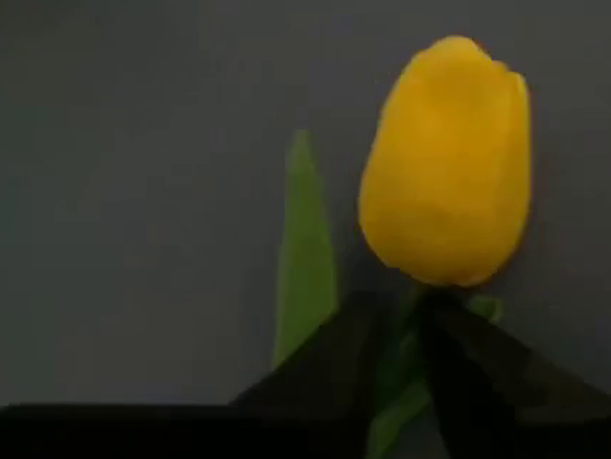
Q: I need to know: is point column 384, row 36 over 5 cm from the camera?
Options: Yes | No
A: Yes
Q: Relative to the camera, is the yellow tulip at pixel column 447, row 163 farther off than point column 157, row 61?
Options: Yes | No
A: No
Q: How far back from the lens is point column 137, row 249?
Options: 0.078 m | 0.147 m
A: 0.147 m
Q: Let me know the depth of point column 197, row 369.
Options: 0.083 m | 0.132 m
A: 0.132 m
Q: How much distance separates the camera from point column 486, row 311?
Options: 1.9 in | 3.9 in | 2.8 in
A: 3.9 in
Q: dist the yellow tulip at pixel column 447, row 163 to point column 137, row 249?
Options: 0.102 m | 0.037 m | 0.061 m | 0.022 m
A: 0.102 m
